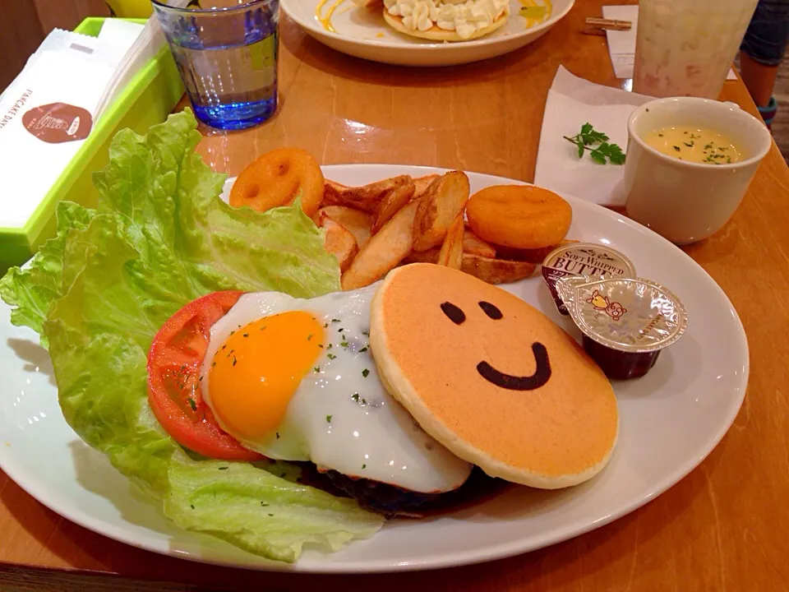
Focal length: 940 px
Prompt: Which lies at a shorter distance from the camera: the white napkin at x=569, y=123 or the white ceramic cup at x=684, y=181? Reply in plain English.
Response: The white ceramic cup is closest.

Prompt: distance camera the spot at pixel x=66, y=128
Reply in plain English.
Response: I'd estimate 0.497 m.

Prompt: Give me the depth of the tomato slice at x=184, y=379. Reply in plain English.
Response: It's about 0.349 m away.

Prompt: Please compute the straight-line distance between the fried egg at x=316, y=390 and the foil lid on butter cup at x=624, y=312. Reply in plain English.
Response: About 0.129 m apart.

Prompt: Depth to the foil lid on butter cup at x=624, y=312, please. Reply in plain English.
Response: I'd estimate 0.375 m.

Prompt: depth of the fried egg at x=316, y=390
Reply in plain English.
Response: It's about 0.334 m away.

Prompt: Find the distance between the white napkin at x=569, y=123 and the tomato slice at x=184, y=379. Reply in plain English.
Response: approx 0.298 m

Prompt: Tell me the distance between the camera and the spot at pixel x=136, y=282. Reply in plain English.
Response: Close to 0.371 m.

